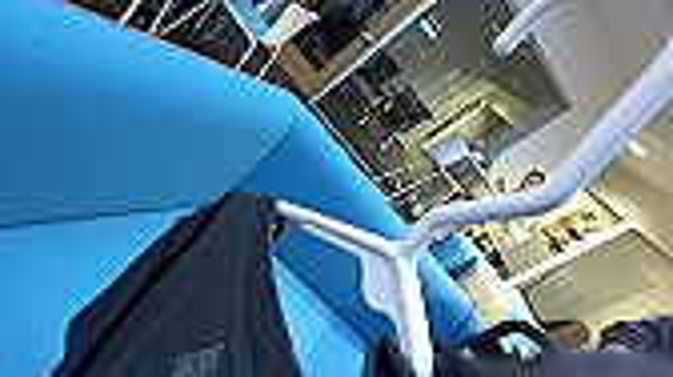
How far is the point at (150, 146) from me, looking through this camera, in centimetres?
59.1 cm
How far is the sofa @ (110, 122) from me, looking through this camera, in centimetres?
50.0 cm
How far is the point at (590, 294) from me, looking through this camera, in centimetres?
391.4 cm
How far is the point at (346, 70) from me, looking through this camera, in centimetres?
367.3 cm
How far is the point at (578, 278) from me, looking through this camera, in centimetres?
401.6 cm
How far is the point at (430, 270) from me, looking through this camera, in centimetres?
105.5 cm
